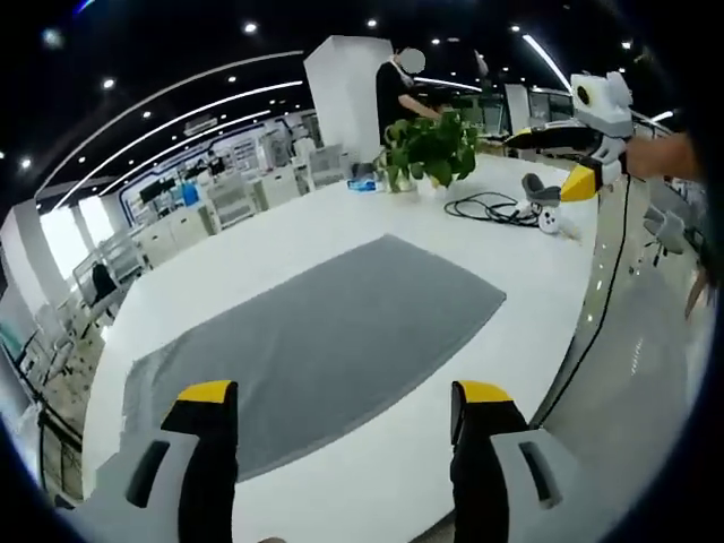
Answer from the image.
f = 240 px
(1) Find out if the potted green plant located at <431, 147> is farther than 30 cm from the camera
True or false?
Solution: true
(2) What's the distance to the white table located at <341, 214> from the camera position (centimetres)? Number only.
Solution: 79.4
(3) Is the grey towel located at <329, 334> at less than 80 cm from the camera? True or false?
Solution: true
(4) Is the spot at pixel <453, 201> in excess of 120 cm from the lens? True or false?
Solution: false
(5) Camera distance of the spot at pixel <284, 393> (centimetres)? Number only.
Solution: 28.0
